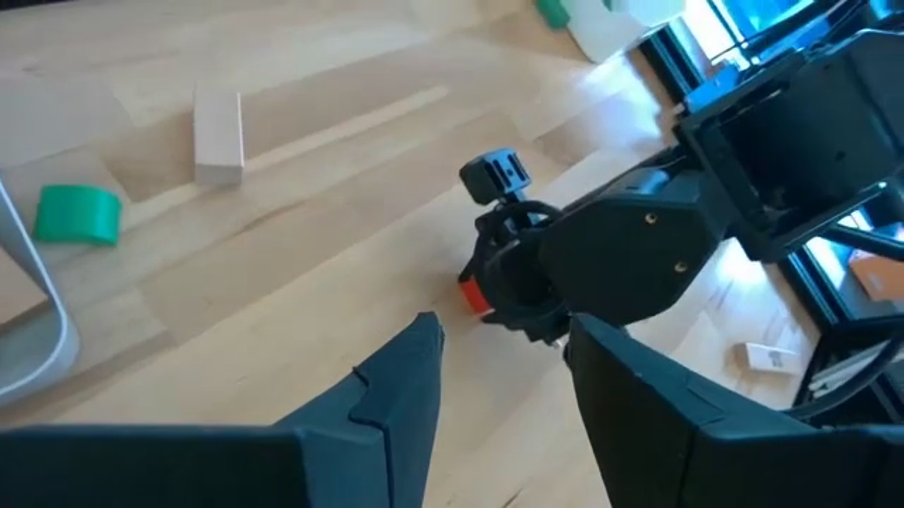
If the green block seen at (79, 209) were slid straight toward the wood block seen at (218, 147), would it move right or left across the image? Right
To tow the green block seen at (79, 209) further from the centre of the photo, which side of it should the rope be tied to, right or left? Left
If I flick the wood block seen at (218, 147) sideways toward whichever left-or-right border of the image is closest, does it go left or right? Left
